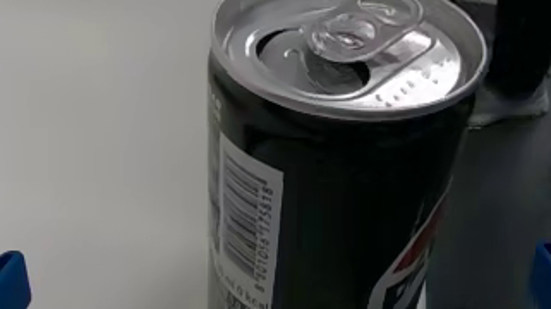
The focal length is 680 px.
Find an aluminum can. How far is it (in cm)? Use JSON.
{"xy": [345, 199], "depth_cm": 11.9}
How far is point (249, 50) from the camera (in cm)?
12.7
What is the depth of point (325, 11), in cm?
14.2
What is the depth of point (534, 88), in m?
1.710
